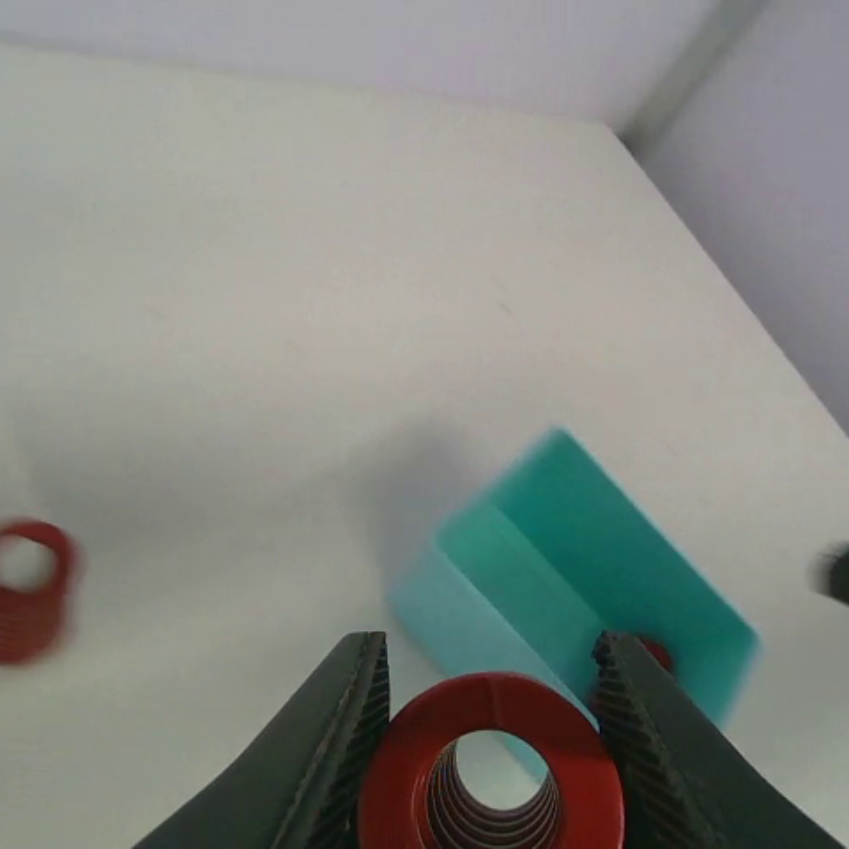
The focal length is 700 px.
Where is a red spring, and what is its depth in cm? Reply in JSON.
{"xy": [416, 805], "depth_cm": 8.3}
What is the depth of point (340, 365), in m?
0.384
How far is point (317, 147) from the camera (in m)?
0.476
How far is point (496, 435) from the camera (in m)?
0.415
